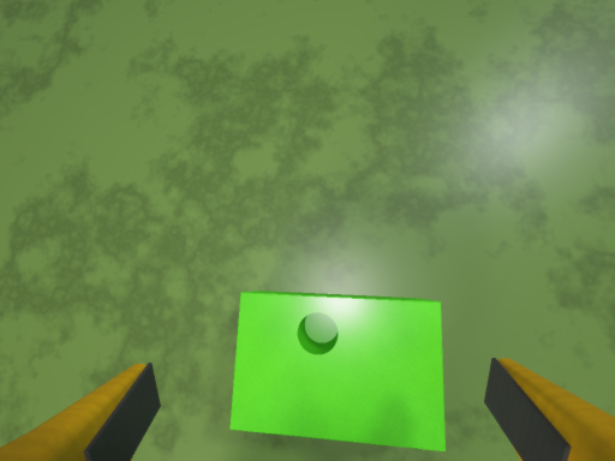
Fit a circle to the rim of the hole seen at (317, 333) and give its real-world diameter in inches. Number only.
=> 0.7
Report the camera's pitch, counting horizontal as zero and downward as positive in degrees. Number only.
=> 78
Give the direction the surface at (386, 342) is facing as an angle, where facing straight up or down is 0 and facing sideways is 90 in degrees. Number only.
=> 0
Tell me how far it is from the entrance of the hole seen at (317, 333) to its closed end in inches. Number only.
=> 1.1
